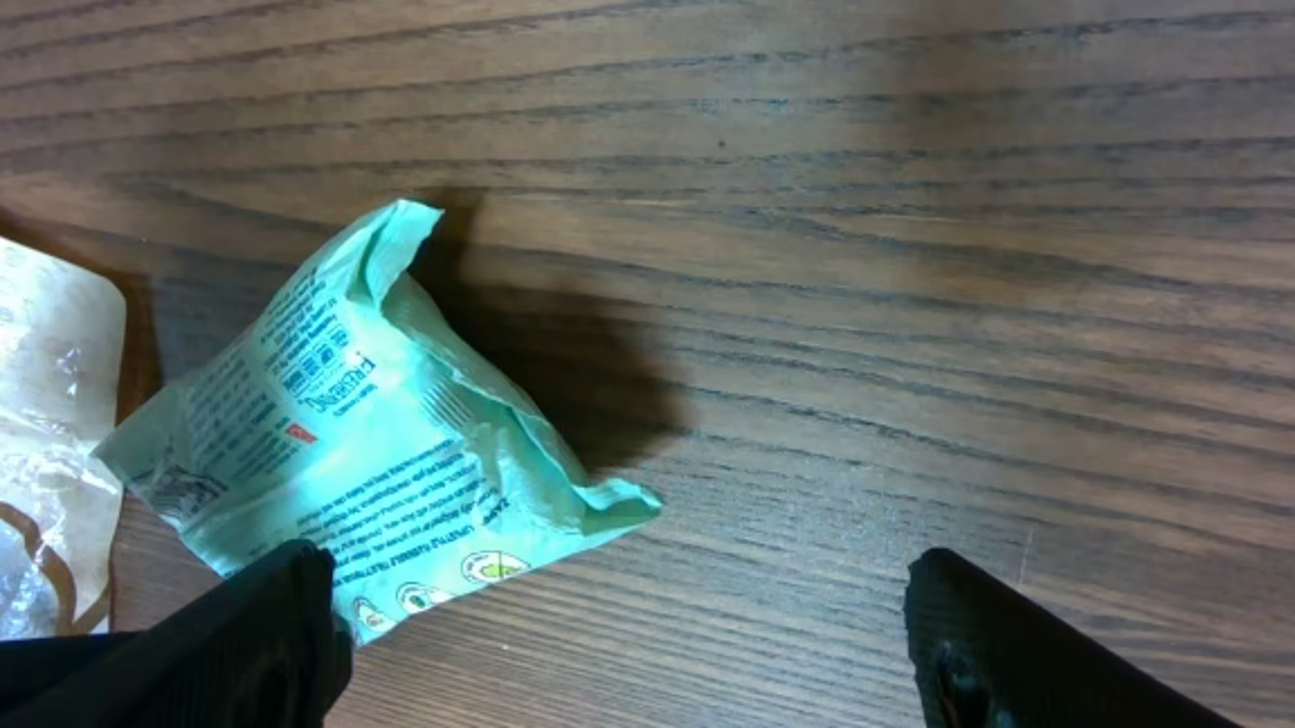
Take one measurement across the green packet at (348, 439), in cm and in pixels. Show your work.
Physical size ≈ 6.5 cm
Opposite edges: (258, 320), (465, 592)
Apparent size = √((465 − 258)² + (592 − 320)²) = 342 px
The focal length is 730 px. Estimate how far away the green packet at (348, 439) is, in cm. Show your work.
Distance from the camera = focal length × physical size ÷ apparent size = 730 × 6.5 ÷ 342 = 13.9 cm
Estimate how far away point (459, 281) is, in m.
0.147
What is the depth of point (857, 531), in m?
0.143
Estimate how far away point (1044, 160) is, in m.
0.109
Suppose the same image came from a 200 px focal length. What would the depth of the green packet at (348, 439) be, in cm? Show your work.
Distance from the camera = focal length × physical size ÷ apparent size = 200 × 6.5 ÷ 342 = 3.8 cm
